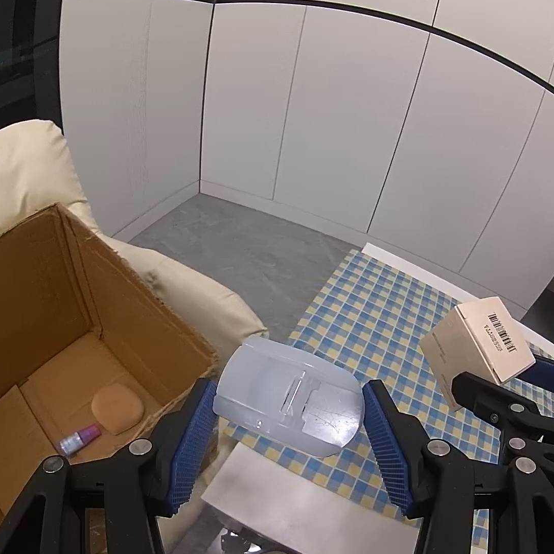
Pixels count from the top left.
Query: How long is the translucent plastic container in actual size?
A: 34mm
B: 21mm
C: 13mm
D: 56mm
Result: D
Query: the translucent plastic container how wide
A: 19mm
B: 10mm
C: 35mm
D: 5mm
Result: C
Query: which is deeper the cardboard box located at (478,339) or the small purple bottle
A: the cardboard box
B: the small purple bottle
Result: B
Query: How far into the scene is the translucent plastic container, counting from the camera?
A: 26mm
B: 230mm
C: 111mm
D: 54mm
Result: C
